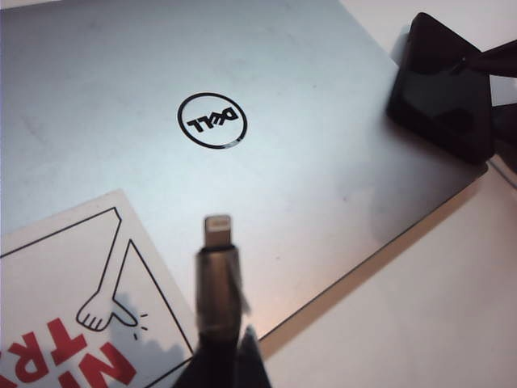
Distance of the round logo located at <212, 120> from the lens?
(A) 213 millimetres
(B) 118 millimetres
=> (A)
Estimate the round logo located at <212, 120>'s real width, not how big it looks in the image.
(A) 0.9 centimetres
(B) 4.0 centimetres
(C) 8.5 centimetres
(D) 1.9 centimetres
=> (B)
